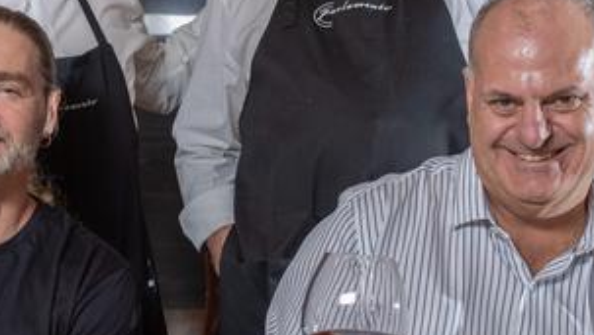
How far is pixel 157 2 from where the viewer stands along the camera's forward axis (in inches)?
261

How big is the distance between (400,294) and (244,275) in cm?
95

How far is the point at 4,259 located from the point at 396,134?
730 millimetres

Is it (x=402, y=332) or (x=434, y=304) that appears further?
(x=434, y=304)

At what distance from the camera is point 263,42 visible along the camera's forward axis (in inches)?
88.1

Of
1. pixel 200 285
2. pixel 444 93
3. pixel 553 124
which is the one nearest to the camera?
pixel 553 124

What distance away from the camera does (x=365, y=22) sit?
2.18 meters

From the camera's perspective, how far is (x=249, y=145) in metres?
2.21

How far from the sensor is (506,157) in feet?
5.55

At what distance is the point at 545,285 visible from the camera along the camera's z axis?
170 cm

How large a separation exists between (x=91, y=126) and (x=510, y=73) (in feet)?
3.19

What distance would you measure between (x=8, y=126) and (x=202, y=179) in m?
0.65

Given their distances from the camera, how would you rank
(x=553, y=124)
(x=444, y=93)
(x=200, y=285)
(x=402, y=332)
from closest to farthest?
(x=402, y=332)
(x=553, y=124)
(x=444, y=93)
(x=200, y=285)

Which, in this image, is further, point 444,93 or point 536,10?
point 444,93

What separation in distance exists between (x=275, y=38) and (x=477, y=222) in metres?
0.66

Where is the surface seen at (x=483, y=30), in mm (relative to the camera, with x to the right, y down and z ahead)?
(266, -197, 1702)

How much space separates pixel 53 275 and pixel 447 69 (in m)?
0.82

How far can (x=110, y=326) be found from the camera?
183 cm

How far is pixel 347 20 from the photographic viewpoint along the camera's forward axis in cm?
219

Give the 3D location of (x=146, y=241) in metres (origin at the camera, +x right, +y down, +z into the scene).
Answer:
(-0.31, 0.15, 2.41)

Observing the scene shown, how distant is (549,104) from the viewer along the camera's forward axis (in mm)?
1672

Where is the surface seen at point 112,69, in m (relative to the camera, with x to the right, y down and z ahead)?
(-0.37, -0.20, 2.35)

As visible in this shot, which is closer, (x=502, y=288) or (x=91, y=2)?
(x=502, y=288)
